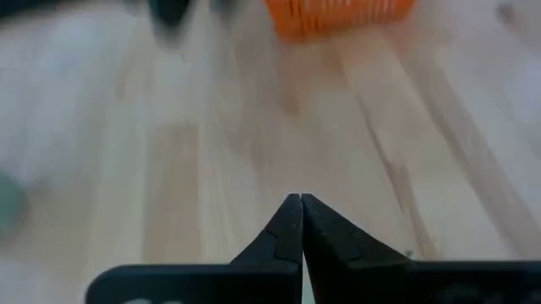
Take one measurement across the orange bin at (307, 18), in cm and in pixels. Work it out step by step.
True size ≈ 12.0 cm
Opposite edges: (273, 19), (399, 19)
Apparent size = 399 - 273 = 126 px
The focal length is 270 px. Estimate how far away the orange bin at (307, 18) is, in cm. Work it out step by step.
Depth = focal length * true size / apparent size = 270 * 12.0 / 126 = 25.7 cm
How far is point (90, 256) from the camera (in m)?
0.207
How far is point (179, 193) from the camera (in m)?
0.217
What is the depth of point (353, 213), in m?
0.183
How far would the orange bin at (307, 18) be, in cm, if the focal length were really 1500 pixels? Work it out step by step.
Depth = focal length * true size / apparent size = 1500 * 12.0 / 126 = 142.9 cm
